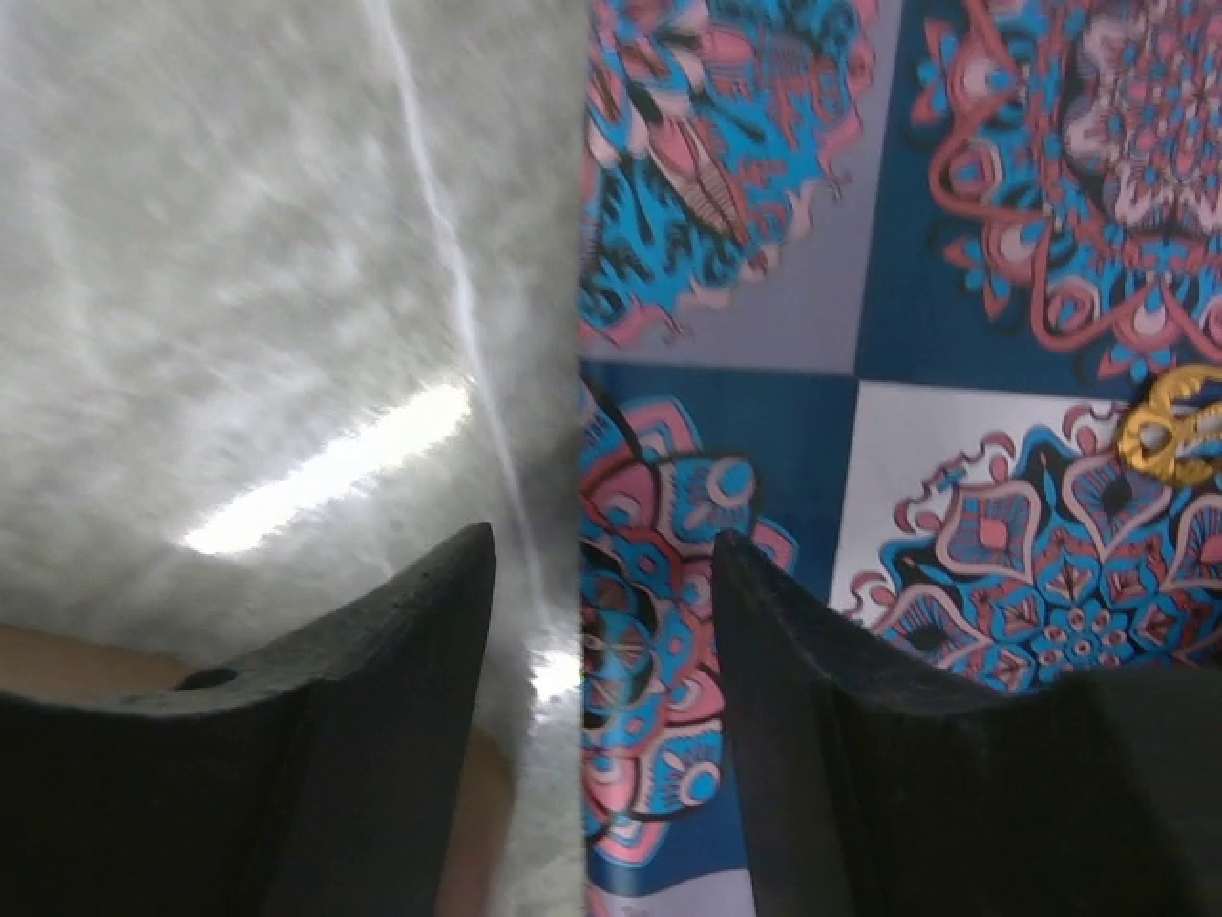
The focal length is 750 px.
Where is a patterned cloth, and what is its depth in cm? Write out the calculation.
Pixel: (902, 239)
Edge pixels: (581, 458), (1114, 458)
Span in the image = 1114 - 581 = 533 px
True span ≈ 11.3 cm
Depth = focal length * true span / span in the image = 750 * 11.3 / 533 = 15.9 cm
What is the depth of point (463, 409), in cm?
15.5
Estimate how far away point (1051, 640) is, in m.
0.166
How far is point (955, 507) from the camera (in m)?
0.160
